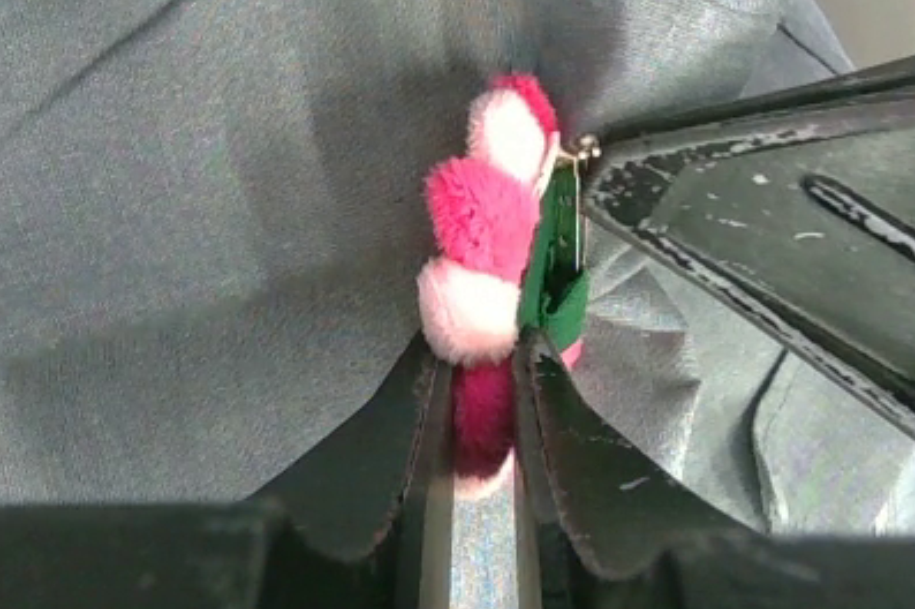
How far from the camera would you say the brooch @ (485,222) is? A rough figure will do. Answer in a sentence.
Measured from the camera, the brooch @ (485,222) is 5 in away.
